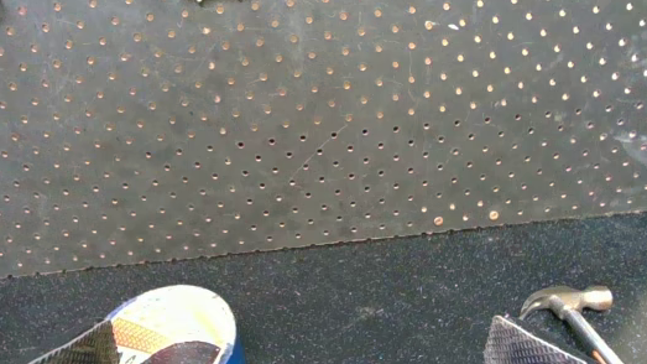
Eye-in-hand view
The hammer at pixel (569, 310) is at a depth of 0.276 m.
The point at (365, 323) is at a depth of 0.290 m.
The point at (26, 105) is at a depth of 0.305 m.
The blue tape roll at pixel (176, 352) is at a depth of 0.276 m.
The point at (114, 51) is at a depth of 0.298 m.
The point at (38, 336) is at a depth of 0.294 m.
